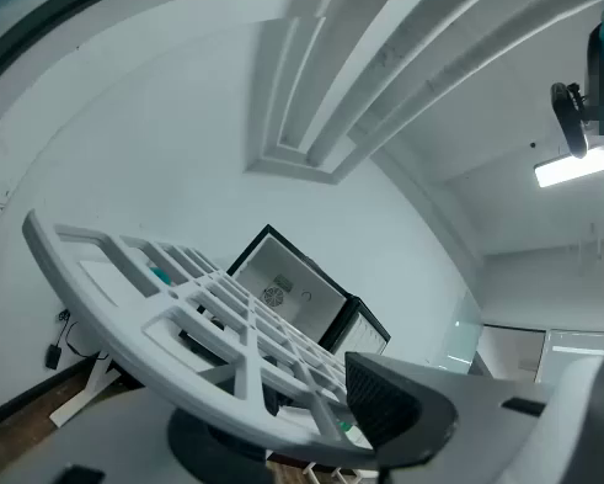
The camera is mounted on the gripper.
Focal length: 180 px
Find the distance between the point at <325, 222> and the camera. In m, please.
The camera is 1.293 metres from the point at <325, 222>.
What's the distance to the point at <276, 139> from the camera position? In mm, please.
It's roughly 1230 millimetres from the lens.
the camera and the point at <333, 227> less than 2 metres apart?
yes
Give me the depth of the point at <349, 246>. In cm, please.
Approximately 131.5 centimetres.
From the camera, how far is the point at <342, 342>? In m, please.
About 0.586 metres.
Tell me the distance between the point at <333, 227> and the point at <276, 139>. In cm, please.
Approximately 74.3 centimetres.
